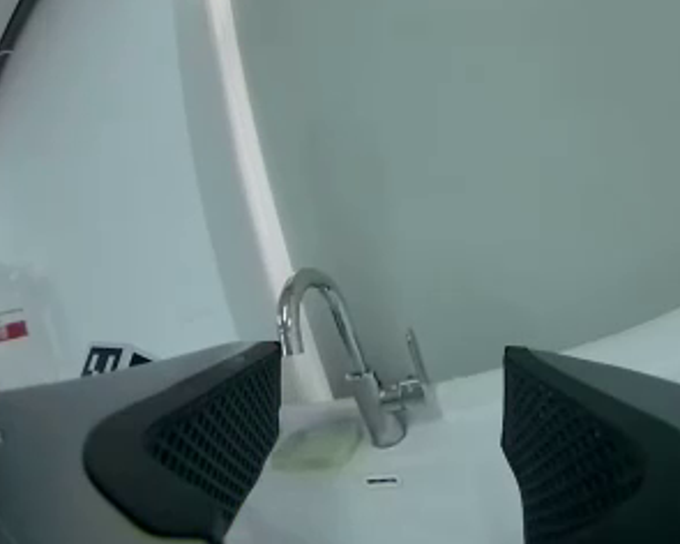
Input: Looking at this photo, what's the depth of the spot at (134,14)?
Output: 0.700 m
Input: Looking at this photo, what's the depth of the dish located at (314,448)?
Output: 0.510 m
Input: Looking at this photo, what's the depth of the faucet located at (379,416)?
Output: 0.453 m
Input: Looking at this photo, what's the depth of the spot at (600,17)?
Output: 0.395 m
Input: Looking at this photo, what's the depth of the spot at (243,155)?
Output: 0.747 m
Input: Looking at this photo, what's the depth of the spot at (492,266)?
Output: 0.587 m
